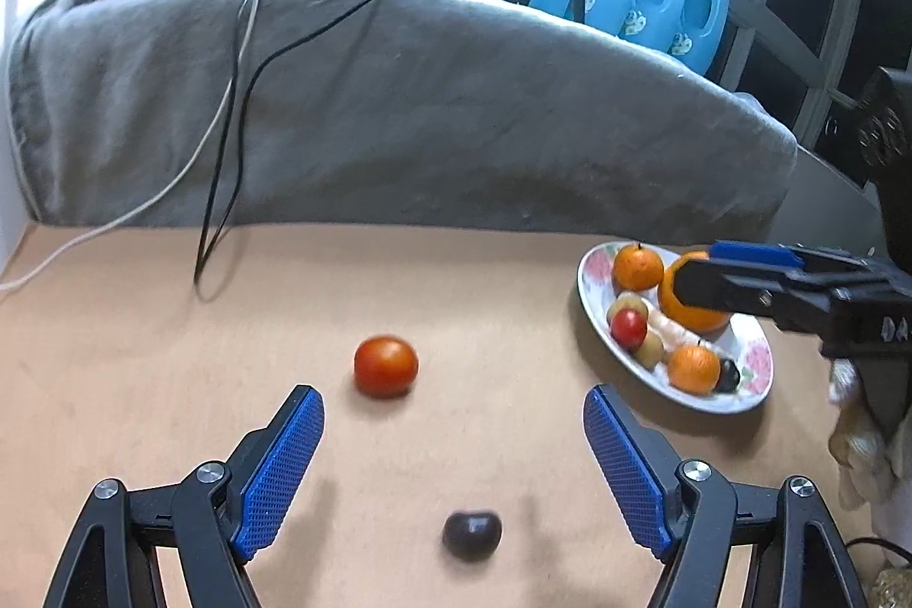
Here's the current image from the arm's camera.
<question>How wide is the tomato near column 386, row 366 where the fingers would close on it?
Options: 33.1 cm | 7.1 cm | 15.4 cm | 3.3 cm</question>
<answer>3.3 cm</answer>
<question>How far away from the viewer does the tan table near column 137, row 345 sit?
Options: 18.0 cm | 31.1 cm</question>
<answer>18.0 cm</answer>
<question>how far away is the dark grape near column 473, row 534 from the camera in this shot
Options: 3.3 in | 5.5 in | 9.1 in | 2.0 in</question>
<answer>5.5 in</answer>
